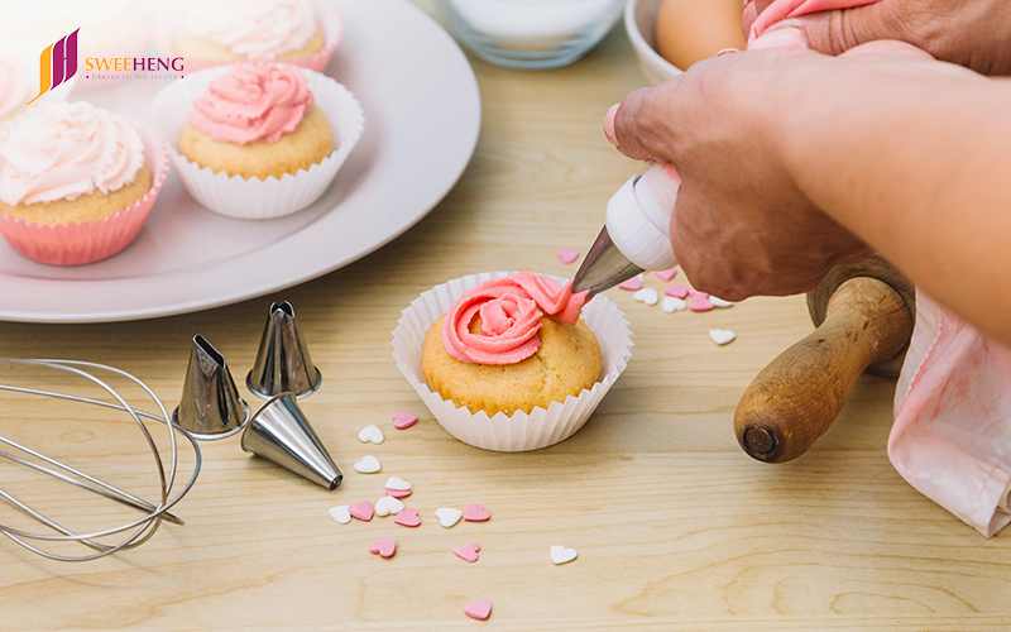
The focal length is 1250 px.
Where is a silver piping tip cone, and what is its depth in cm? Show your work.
Position in the image: (209, 396)
Edge pixels: (201, 336), (215, 437)
Apparent size = sqrt((215 - 201)**2 + (437 - 336)**2) = 102 px
True size ~ 3.0 cm
Depth = focal length * true size / apparent size = 1250 * 3.0 / 102 = 36.8 cm
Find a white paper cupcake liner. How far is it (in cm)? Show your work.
Position in the image: (520, 421)
Edge pixels: (393, 355), (611, 386)
Apparent size = sqrt((611 - 393)**2 + (386 - 355)**2) = 220 px
True size ~ 6.6 cm
Depth = focal length * true size / apparent size = 1250 * 6.6 / 220 = 37.5 cm
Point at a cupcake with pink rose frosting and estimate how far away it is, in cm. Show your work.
Position in the image: (509, 358)
Edge pixels: (393, 353), (626, 360)
Apparent size = sqrt((626 - 393)**2 + (360 - 353)**2) = 233 px
True size ~ 7.0 cm
Depth = focal length * true size / apparent size = 1250 * 7.0 / 233 = 37.6 cm
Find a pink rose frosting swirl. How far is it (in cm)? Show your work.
Position in the image: (507, 317)
Edge pixels: (442, 343), (585, 292)
Apparent size = sqrt((585 - 442)**2 + (343 - 292)**2) = 152 px
True size ~ 4.6 cm
Depth = focal length * true size / apparent size = 1250 * 4.6 / 152 = 37.8 cm
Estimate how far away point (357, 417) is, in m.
0.38
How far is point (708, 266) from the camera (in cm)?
31.1
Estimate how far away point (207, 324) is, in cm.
41.1
